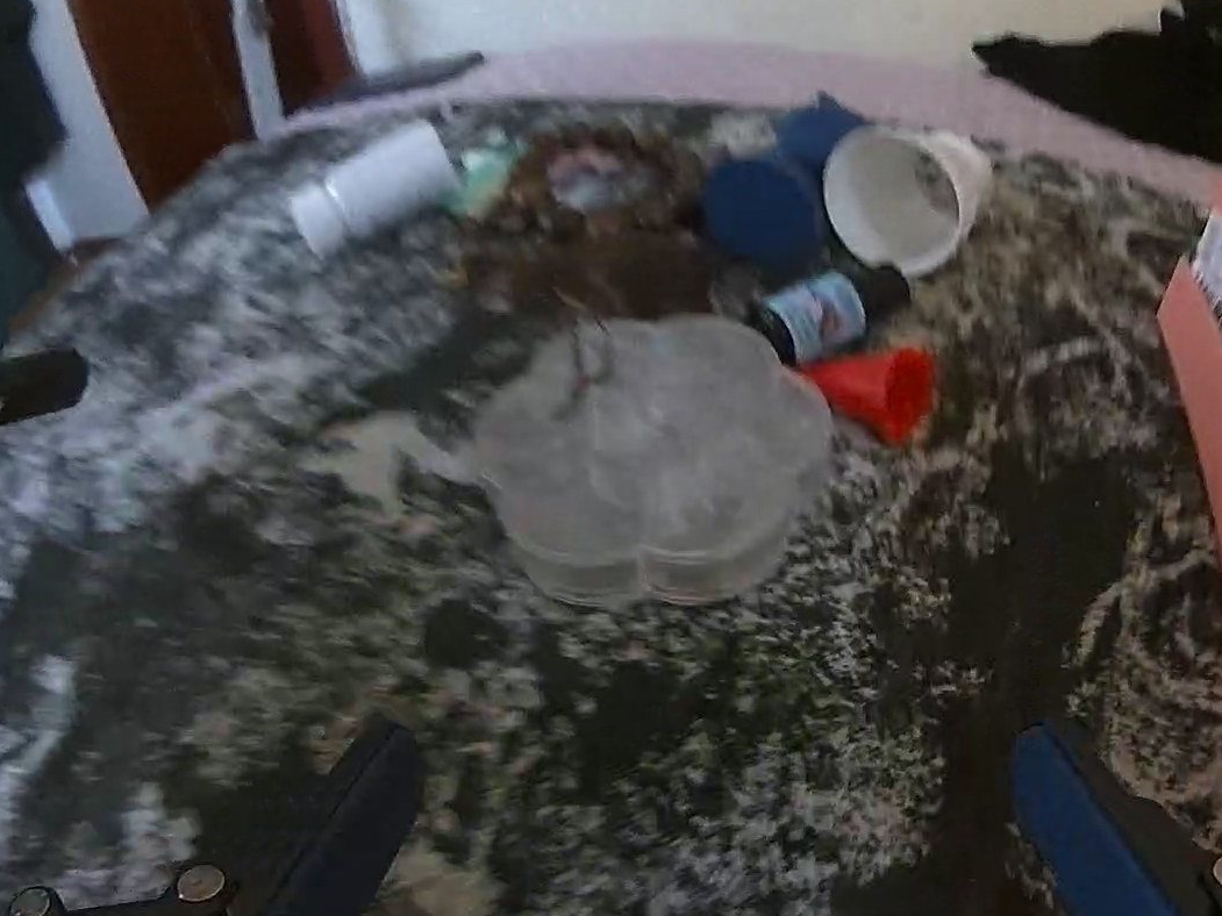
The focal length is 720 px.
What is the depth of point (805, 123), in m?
0.28
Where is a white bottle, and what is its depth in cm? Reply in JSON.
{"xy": [374, 187], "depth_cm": 28.5}
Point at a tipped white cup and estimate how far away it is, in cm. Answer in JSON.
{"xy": [904, 199], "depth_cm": 27.7}
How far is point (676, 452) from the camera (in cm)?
21.6
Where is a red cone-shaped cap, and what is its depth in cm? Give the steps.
Position in the image: (880, 391)
Edge pixels: (865, 352), (879, 440)
Size in the image = √((879 - 865)² + (440 - 352)²) = 89 px
Physical size ≈ 2.8 cm
Depth = focal length · physical size / size in the image = 720 · 2.8 / 89 = 22.7 cm
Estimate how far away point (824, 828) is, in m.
0.15
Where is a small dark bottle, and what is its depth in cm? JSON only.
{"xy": [828, 313], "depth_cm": 22.9}
